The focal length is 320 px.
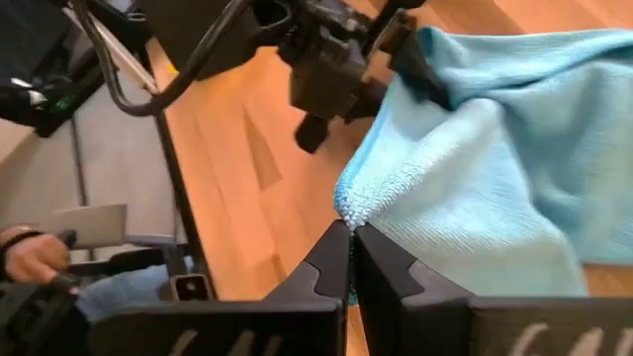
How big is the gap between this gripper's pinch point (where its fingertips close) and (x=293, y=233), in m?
0.240

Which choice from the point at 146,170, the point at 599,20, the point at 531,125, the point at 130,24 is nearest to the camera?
the point at 531,125

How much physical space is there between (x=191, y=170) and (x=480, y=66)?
14.05 inches

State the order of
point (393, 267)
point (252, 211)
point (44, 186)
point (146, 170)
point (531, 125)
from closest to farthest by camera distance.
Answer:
point (393, 267)
point (531, 125)
point (252, 211)
point (146, 170)
point (44, 186)

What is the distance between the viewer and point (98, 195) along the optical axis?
78.04 inches

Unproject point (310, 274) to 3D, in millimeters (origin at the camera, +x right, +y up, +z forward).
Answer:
(-2, -20, 67)

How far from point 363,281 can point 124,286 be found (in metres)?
0.879

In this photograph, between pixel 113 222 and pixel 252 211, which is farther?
pixel 113 222

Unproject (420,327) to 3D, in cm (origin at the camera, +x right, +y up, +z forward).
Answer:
(1.6, -2.4, 5.1)

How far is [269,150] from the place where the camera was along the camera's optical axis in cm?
38.2

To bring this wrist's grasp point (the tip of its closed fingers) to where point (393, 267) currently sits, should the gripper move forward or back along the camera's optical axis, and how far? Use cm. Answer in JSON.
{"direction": "back", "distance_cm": 3.8}

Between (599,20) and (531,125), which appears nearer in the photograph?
(531,125)

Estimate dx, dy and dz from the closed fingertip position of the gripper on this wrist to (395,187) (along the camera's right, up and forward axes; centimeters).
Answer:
(1.9, 1.5, 1.5)

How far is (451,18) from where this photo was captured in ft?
1.043

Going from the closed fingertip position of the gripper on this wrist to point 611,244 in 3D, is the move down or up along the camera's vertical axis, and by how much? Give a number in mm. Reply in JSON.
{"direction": "down", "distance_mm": 27}

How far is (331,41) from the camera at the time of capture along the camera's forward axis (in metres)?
0.189

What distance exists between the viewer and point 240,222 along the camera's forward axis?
14.82 inches

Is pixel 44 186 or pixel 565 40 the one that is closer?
pixel 565 40

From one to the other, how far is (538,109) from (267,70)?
30.4cm

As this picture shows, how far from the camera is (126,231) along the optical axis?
2.313 feet

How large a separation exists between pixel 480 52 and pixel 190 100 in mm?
379

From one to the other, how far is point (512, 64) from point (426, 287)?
0.244 metres

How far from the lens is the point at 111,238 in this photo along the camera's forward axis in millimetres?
690

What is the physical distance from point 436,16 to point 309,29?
198mm

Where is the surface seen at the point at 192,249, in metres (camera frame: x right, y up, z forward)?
(-0.157, -0.088, 0.398)

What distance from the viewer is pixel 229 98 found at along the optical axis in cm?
43.0

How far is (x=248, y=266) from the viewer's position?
35.8 cm
